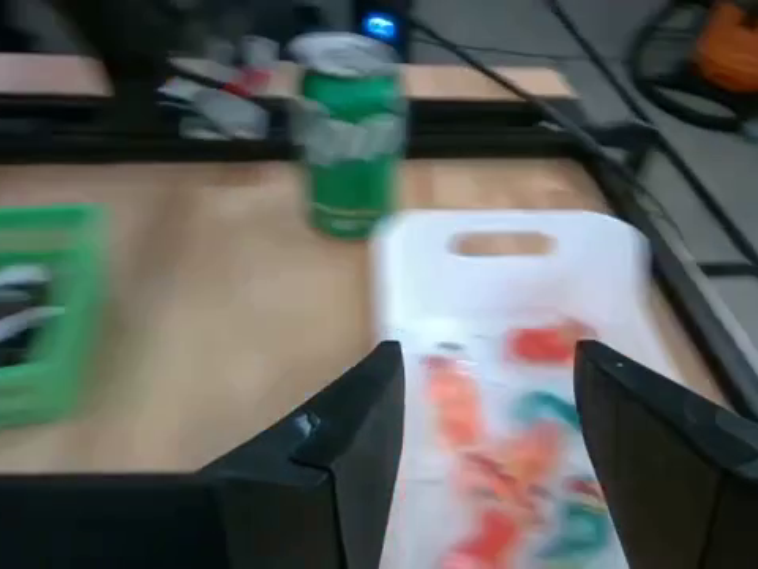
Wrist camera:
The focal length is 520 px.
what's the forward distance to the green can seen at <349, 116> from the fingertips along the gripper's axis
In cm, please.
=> 20.8 cm
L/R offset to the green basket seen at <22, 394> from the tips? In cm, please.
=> 20.0 cm left
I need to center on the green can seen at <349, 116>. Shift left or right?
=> left
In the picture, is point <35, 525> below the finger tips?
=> yes
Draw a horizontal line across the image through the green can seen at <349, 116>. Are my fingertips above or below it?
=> below
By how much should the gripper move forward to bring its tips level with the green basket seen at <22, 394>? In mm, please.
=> 96 mm
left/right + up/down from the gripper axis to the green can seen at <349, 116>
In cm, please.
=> 6.9 cm left; 4.0 cm up
